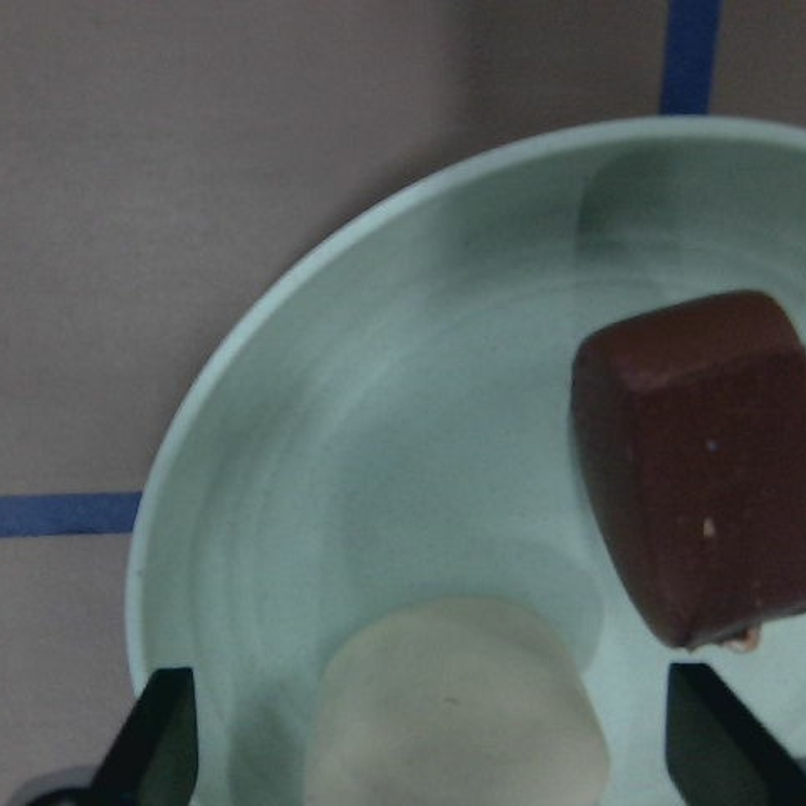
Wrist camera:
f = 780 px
Would a sideways shift to the camera's right take the gripper away from or toward the brown bun at (706, 460)?
Answer:
Toward
To pass between the cream bun at (454, 706) and the brown bun at (706, 460) without going around either, which side of the brown bun at (706, 460) should the fingers skim past, right or left?
Answer:
Left
Rotate this image 180 degrees: would the brown bun at (706, 460) then appear higher than the cream bun at (454, 706)?
Answer:
No
